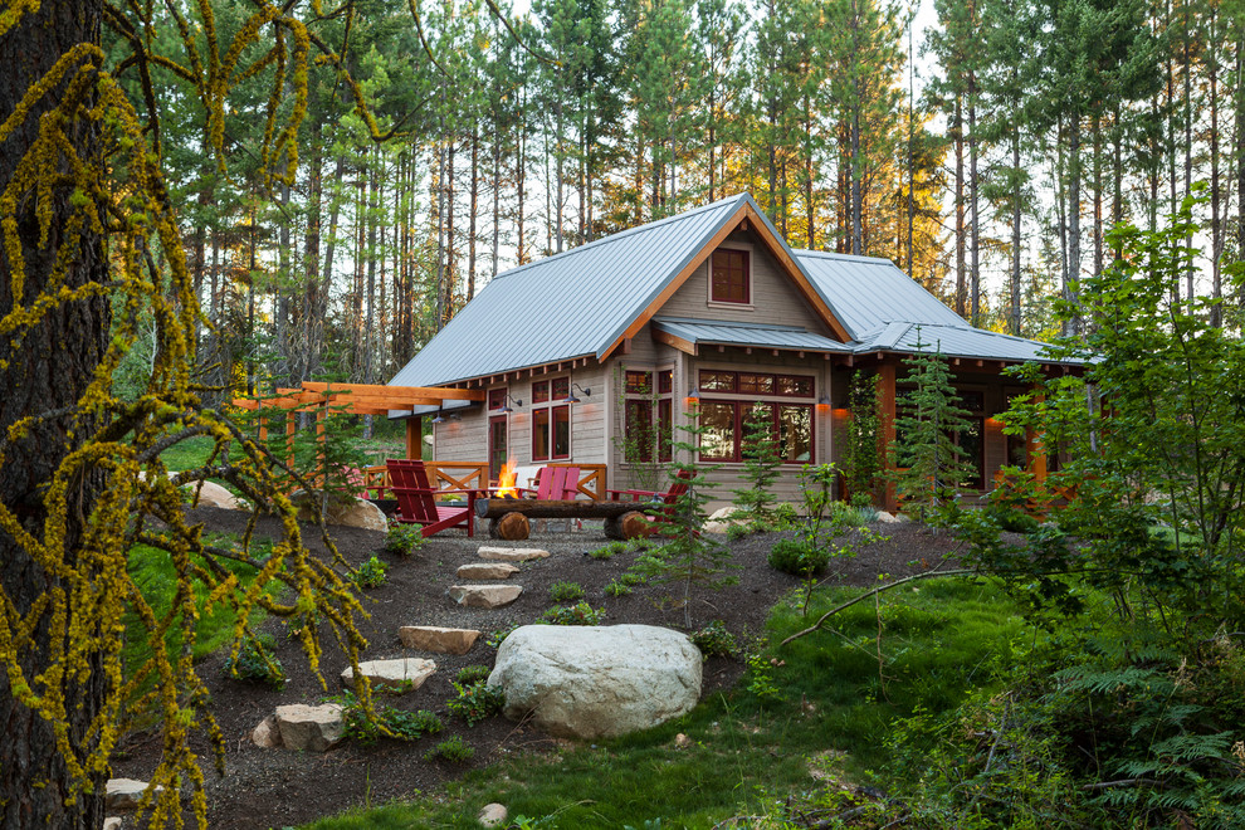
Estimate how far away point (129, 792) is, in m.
5.523
